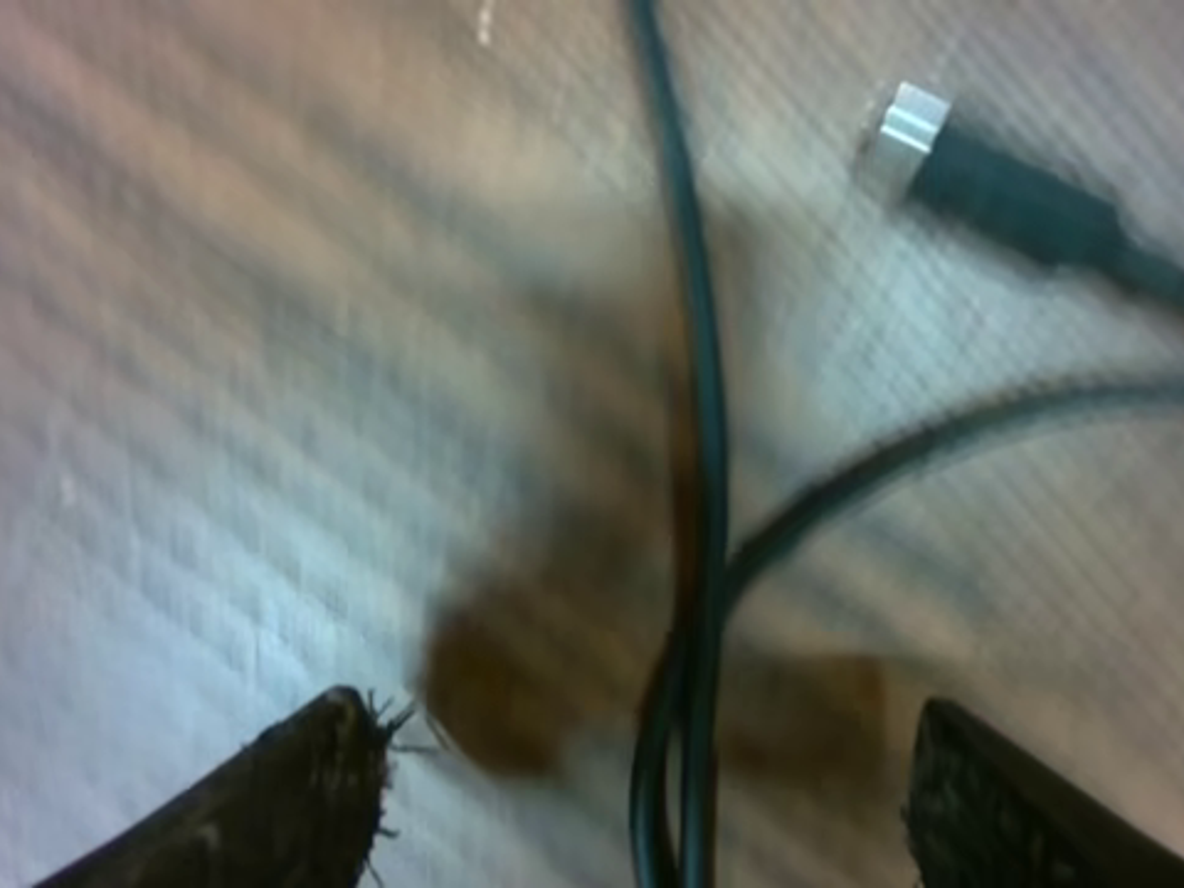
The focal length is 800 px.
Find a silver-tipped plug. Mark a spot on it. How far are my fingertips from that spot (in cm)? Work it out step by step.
Where the fingertips would meet: at (655, 733), depth ≈ 9.5 cm
Silver-tipped plug: at (896, 146), depth ≈ 10.0 cm
Ahead = object depth − fingertip depth = 10.0 − 9.5 = 0.5 cm
Right of the fingertips ≈ 3.0 cm
Down from the fingertips ≈ -7.2 cm
Total distance = √(ahead² + right² + down²) = √(0.5² + 3.0² + (-7.2)²) = 7.8 cm
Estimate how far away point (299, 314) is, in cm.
10.5
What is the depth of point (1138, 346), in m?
0.10
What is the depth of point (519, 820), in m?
0.11
